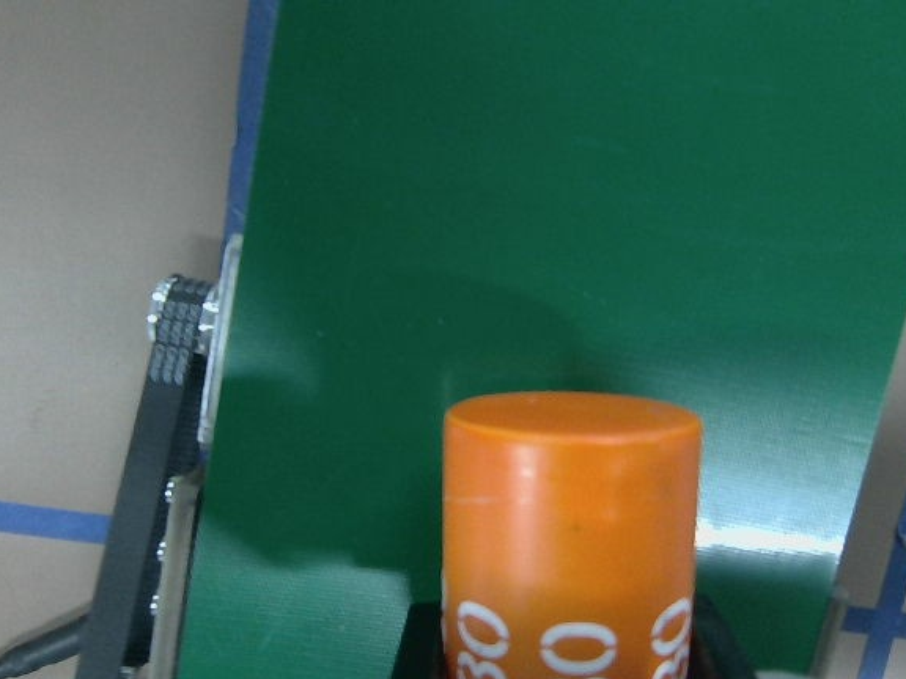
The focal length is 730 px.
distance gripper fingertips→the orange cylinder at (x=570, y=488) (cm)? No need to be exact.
6cm

